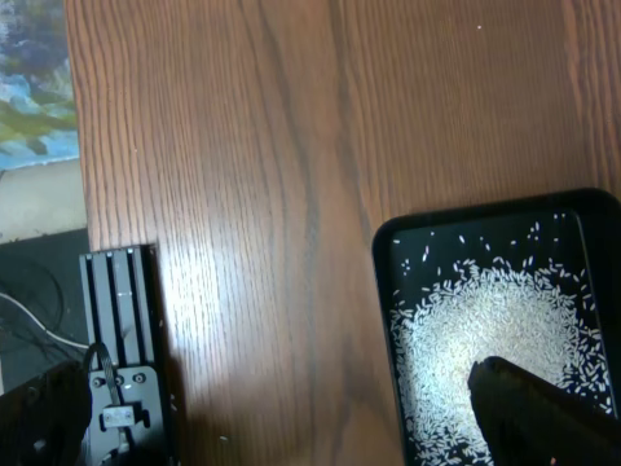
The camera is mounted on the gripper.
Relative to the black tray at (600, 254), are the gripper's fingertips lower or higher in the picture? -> Lower
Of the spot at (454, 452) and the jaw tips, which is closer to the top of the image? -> The jaw tips
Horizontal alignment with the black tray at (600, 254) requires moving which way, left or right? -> Right
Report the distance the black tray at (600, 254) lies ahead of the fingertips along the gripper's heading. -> Around 8.6 inches
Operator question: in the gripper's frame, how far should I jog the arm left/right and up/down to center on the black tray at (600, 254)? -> Right 10.0 inches and down 3.4 inches
